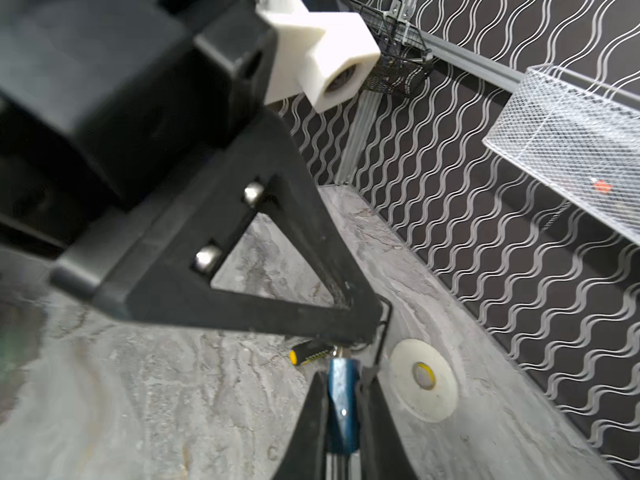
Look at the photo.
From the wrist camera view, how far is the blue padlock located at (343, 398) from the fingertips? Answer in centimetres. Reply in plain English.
Measured at the fingertips, my distance to the blue padlock located at (343, 398) is 1.2 centimetres.
